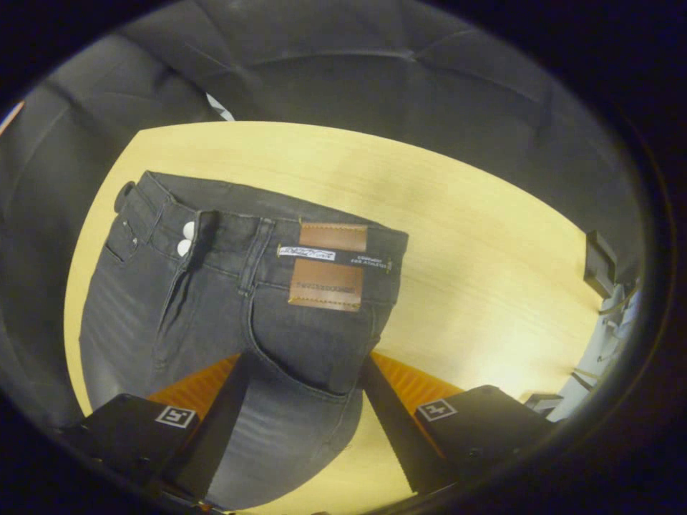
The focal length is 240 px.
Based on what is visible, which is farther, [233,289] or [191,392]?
[233,289]

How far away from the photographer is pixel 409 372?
10.8cm

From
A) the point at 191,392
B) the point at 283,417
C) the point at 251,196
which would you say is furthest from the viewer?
the point at 251,196

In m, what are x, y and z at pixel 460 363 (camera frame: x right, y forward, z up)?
(0.089, 0.134, -0.084)

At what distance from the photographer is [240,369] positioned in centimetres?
11.2

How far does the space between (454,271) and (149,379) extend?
277 millimetres

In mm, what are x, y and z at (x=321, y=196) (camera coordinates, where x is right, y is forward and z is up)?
(-15, 163, 51)

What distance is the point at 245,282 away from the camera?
144 millimetres

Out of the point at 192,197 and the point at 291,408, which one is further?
the point at 192,197

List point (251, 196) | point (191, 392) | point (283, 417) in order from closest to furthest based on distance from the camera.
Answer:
point (191, 392), point (283, 417), point (251, 196)

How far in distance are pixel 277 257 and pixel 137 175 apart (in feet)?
0.84

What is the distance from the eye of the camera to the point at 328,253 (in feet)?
0.48

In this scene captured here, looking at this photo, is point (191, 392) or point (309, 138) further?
point (309, 138)

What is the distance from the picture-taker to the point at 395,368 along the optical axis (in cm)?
11.4

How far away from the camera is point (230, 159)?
0.583 ft

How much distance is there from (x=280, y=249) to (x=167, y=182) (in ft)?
0.53

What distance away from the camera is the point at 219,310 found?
0.14m

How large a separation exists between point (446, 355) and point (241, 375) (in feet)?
0.45

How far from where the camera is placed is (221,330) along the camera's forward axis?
13.5cm

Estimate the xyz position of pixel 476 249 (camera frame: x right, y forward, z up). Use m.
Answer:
(0.101, 0.151, 0.007)

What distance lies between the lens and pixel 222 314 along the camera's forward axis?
5.47 inches

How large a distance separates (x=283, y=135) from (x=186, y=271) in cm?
16.1
